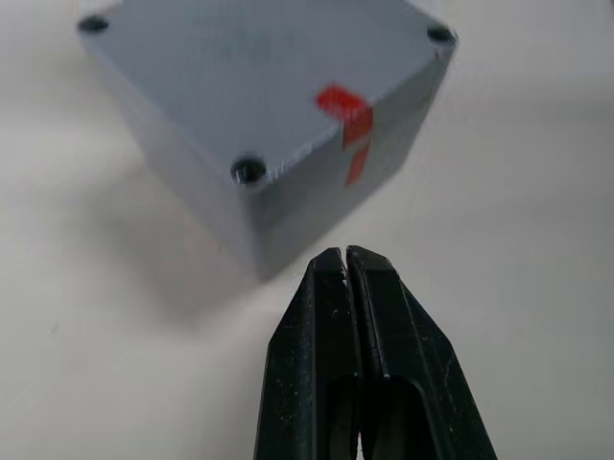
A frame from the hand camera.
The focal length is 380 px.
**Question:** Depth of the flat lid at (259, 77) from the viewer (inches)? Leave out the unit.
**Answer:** 3.7

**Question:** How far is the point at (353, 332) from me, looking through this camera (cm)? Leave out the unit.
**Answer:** 6.4

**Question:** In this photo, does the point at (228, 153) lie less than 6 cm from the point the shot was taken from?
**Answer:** No.

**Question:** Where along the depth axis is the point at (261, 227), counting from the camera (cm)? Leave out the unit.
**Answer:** 9.5

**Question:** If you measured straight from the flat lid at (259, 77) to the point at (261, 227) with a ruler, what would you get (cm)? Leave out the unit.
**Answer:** 3.8

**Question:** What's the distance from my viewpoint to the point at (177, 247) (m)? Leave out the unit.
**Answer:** 0.133

